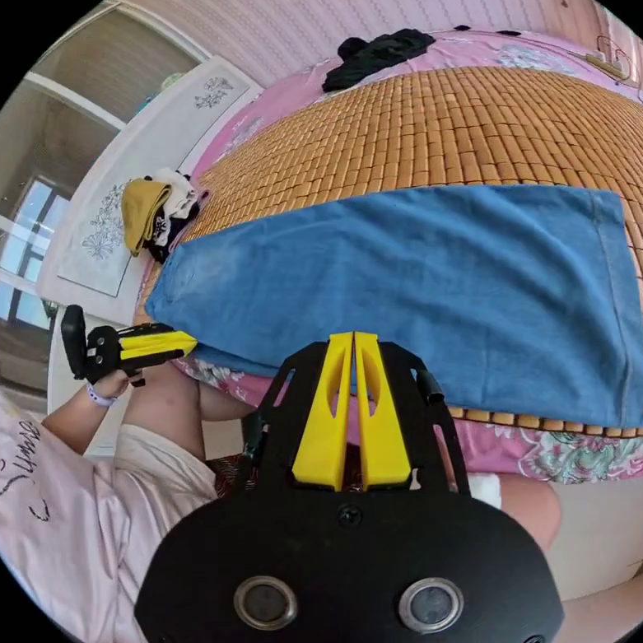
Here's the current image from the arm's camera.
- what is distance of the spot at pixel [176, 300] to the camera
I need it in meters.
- The camera is 0.531 m from the spot at pixel [176, 300].
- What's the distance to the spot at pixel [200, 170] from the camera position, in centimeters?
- The spot at pixel [200, 170] sits about 101.4 cm away.
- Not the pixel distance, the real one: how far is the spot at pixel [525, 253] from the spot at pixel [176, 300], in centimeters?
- About 67.9 cm.
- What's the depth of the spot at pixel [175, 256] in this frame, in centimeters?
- 63.6 cm or so.
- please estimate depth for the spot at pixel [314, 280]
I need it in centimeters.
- 30.6 cm from the camera.
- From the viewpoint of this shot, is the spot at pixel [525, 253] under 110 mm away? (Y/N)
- N
